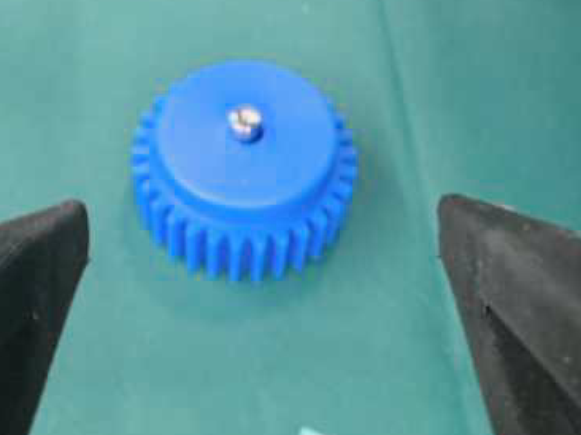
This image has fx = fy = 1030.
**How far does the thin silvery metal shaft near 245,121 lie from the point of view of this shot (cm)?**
Looks like 39.3 cm.

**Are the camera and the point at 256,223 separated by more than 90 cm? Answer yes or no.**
No

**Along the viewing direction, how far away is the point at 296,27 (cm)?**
47.8 cm or so.

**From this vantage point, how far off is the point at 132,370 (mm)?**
Maybe 385 mm.

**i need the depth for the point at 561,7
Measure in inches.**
It's about 19.6 in away.

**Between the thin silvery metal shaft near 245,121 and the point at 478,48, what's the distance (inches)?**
Looks like 5.6 in.

